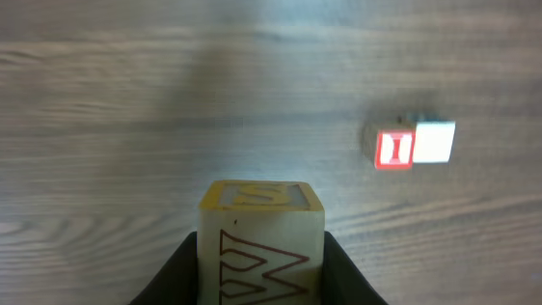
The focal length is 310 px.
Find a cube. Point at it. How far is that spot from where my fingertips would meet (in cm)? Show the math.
Where the fingertips would meet: at (251, 249), depth ≈ 9.5 cm
Cube: at (260, 225), depth ≈ 7.6 cm
Forward = object depth − fingertip depth = 7.6 − 9.5 = -1.9 cm
Right of the fingertips ≈ 0.2 cm
Down from the fingertips ≈ -1.3 cm
Distance = √(forward² + right² + down²) = √((-1.9)² + 0.2² + (-1.3)²) = 2.3 cm
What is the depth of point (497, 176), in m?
0.286
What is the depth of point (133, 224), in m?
0.297
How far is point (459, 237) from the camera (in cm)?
30.6
